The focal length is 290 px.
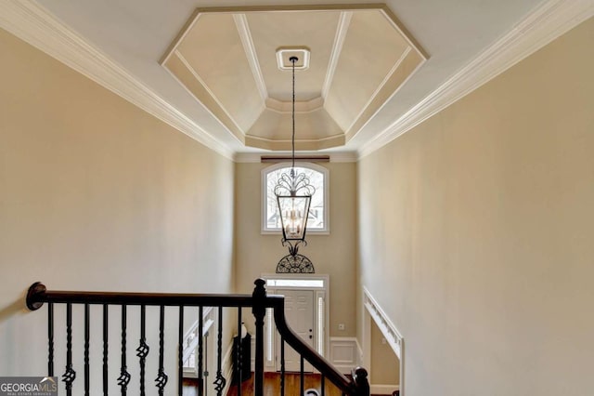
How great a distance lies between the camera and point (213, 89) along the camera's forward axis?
337cm

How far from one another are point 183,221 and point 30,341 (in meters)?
2.12

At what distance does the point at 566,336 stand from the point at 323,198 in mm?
5148

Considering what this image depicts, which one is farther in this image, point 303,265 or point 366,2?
point 303,265

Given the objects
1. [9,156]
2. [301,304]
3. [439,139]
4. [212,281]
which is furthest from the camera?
[301,304]

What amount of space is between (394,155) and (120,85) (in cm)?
318

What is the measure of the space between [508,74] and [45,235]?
2.90 meters

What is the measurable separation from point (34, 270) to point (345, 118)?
4.17 meters

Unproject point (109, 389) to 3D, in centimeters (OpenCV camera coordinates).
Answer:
(-147, 150, 229)

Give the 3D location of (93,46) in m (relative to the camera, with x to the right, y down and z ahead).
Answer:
(-1.31, -0.98, 1.89)

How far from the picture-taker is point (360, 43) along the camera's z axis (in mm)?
2877

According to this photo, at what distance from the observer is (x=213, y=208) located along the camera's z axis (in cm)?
493

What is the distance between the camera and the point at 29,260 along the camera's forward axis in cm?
158

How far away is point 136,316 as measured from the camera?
2.58 m

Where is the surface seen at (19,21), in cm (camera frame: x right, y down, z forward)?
(-140, -88, 148)

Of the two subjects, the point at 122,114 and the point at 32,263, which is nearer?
the point at 32,263

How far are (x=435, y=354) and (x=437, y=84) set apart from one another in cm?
242

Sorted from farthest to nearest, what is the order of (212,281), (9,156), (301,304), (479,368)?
(301,304) → (212,281) → (479,368) → (9,156)

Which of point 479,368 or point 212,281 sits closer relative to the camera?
point 479,368

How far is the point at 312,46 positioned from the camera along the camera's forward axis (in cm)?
329

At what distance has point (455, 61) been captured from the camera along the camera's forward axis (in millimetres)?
2064

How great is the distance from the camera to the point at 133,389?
2.61m

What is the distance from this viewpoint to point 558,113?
1430 mm
